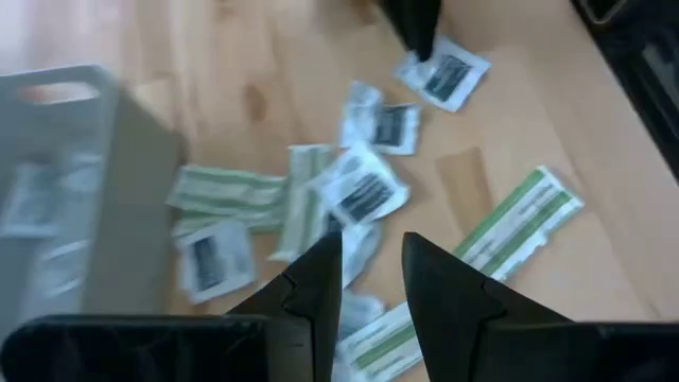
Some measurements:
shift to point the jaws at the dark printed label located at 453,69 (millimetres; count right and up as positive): 72, 55
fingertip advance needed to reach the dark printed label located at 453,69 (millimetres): 174
